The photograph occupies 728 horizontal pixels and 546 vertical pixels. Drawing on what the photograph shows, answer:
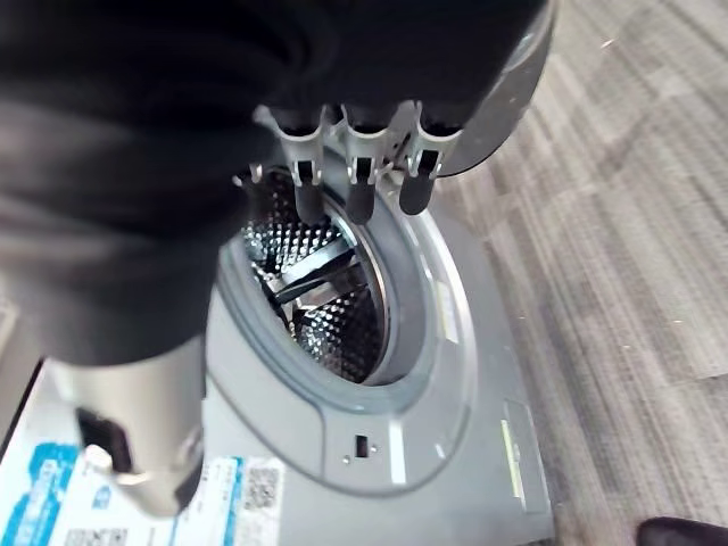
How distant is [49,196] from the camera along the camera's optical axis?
1.92 inches

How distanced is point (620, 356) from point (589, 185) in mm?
303

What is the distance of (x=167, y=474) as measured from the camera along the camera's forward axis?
0.08 metres

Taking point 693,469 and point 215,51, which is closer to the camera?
point 215,51

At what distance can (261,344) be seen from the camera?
0.903 feet

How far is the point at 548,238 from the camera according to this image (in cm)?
63.3

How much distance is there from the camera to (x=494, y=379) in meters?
0.48

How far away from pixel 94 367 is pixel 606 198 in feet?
2.34

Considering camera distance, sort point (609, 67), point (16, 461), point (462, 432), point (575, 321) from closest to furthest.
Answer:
1. point (16, 461)
2. point (462, 432)
3. point (575, 321)
4. point (609, 67)

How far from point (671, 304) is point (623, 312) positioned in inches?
2.08

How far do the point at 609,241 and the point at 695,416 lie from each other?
0.874 ft

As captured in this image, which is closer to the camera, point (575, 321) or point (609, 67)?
point (575, 321)

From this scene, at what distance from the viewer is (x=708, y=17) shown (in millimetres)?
563

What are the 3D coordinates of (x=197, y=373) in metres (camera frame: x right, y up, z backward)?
(-0.036, -0.018, -0.080)

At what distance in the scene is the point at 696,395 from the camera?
41.9cm

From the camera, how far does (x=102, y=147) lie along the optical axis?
0.05 metres

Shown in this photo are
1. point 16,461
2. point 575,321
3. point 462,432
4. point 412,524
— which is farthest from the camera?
point 575,321

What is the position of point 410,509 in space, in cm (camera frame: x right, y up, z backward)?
(4.5, -17.9, -29.6)

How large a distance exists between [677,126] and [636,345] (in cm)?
35.4

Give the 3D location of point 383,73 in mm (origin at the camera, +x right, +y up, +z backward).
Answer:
(5, 43, -69)

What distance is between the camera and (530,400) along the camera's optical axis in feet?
1.78

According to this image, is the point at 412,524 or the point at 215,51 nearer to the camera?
the point at 215,51

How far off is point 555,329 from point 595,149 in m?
0.34
